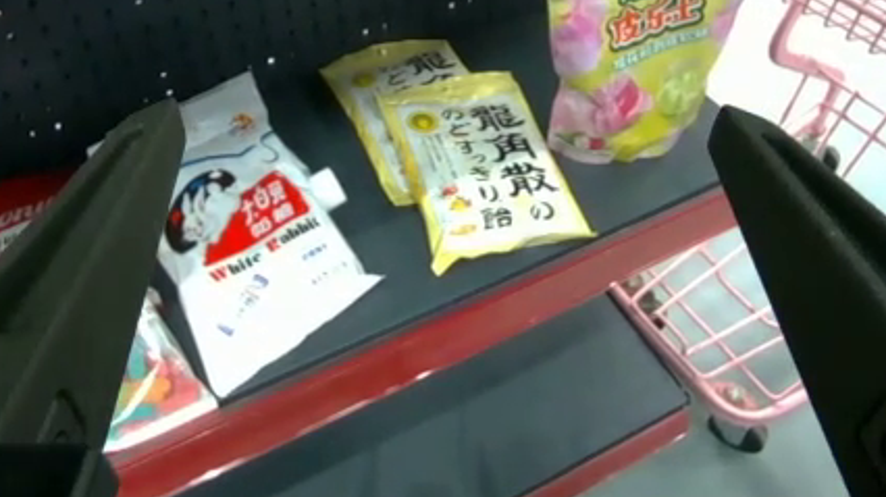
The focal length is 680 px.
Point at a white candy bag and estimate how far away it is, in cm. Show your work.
Position in the image: (261, 263)
Edges: (168, 272), (310, 181)
Apparent size = sqrt((310 - 168)^2 + (272 - 181)^2) = 169 px
True size: about 12.1 cm
Distance = focal length * true size / apparent size = 680 * 12.1 / 169 = 48.7 cm
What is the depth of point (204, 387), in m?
0.451
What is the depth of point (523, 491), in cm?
80.0
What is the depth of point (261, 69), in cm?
64.0
